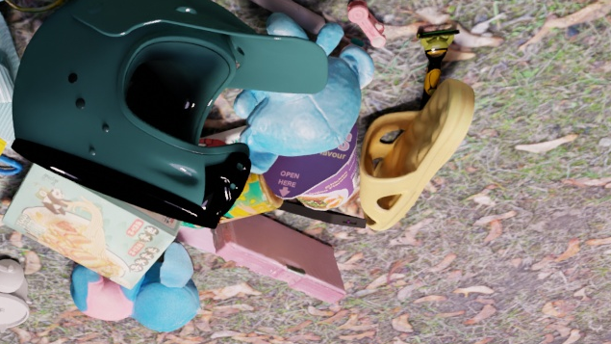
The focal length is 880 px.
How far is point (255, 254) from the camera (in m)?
1.174
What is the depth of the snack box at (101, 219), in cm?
111.1
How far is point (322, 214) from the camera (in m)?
1.119
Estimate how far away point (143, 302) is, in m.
1.213
